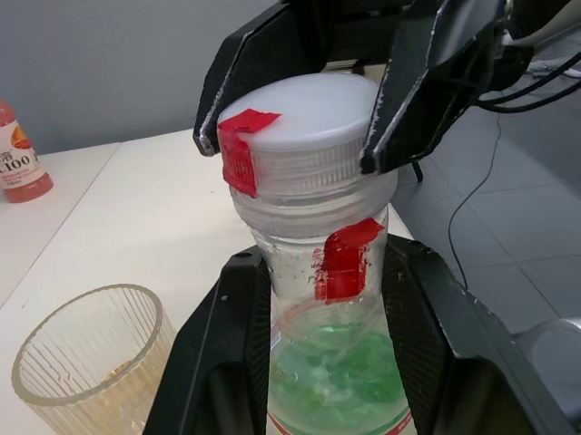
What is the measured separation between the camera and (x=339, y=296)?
0.265ft

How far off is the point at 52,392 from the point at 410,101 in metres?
0.214

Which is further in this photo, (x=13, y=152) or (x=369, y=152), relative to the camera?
(x=13, y=152)

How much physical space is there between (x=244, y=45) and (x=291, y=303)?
2.58 inches

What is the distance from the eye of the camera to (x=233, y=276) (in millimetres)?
76

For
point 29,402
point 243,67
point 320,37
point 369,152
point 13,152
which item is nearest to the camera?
point 369,152

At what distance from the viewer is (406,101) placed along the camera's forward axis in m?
0.065

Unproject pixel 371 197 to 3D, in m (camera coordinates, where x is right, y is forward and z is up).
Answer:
(0.015, 0.069, 0.004)

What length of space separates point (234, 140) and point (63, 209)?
0.517m

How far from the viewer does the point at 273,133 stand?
0.207ft

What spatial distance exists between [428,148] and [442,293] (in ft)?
0.107

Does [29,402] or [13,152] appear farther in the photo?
[13,152]

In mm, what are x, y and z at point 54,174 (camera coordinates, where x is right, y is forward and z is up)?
(-394, 589, 72)

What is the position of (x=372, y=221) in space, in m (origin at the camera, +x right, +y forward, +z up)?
(0.016, 0.073, -0.001)

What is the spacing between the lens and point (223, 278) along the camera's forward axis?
75 mm

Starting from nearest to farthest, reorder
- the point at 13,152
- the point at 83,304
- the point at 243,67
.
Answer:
the point at 243,67, the point at 83,304, the point at 13,152

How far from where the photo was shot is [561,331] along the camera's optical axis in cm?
31.7

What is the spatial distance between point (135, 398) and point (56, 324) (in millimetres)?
66

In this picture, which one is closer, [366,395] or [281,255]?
[281,255]

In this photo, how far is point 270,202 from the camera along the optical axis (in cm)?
6.8

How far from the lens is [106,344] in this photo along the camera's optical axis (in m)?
0.202

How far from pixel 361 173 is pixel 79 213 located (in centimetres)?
50.5

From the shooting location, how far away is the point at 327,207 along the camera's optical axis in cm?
6.7
